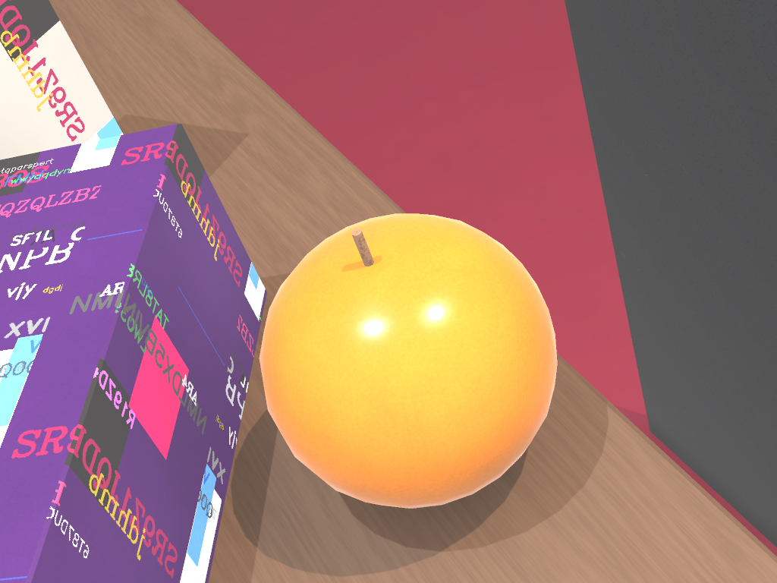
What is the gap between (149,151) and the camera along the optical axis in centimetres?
32.4

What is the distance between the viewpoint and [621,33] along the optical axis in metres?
0.782

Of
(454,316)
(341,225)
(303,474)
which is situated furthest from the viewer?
(341,225)

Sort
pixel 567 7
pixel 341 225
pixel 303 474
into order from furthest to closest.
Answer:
1. pixel 567 7
2. pixel 341 225
3. pixel 303 474

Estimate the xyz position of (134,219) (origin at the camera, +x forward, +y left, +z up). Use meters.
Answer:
(0.302, 0.069, 0.020)

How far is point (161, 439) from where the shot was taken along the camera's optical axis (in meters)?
0.288

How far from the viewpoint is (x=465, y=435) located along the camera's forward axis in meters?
0.259

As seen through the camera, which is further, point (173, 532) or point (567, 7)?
point (567, 7)

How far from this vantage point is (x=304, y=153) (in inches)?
17.04

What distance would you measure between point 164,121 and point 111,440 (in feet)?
0.799

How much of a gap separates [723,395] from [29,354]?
2.601 feet

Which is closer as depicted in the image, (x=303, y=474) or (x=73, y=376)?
(x=73, y=376)

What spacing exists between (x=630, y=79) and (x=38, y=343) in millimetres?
614

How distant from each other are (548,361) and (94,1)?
1.320ft

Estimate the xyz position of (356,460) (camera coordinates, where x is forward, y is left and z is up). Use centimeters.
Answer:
(26.3, 0.8, -4.0)

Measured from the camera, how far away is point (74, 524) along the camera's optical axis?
24.3 cm

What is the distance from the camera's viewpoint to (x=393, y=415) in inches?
10.04

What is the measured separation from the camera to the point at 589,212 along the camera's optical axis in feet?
4.745

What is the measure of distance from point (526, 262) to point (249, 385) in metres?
1.087

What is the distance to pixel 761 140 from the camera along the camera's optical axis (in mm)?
703

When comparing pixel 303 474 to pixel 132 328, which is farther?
pixel 303 474

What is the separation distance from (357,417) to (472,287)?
0.041 metres

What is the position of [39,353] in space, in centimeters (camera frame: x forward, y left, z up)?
(27.3, 8.5, -1.5)
